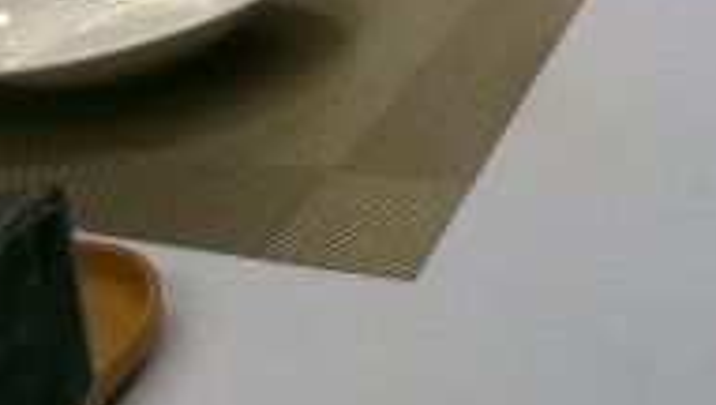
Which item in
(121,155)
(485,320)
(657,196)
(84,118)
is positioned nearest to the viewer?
(485,320)

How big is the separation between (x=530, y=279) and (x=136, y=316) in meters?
0.109

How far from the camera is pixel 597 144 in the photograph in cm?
27.1

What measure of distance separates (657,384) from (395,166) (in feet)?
0.425

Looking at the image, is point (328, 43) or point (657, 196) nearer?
point (657, 196)

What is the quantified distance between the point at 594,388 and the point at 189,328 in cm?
11.1

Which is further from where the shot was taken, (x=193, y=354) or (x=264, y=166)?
(x=264, y=166)

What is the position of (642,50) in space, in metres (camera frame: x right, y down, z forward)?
(0.117, -0.062, 0.325)

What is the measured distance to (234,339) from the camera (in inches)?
8.73

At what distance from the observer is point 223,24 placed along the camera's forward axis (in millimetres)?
347

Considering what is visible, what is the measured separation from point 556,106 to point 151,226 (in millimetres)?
150

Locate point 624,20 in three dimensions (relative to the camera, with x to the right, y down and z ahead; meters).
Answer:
(0.119, -0.081, 0.355)

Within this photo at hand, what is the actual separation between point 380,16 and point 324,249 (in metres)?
0.192

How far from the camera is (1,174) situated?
0.332 m

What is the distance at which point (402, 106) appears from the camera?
32.1 cm

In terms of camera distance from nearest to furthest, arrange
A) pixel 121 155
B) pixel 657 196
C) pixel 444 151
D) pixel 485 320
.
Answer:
pixel 485 320, pixel 657 196, pixel 444 151, pixel 121 155

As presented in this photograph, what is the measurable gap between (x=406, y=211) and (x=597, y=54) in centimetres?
12.8

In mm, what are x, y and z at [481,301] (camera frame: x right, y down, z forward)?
(33, 27, 215)

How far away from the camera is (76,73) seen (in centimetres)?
33.3

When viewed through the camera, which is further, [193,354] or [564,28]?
[564,28]

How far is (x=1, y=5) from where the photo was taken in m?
0.447

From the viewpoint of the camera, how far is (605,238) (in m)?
0.228

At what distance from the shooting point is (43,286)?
0.079 metres
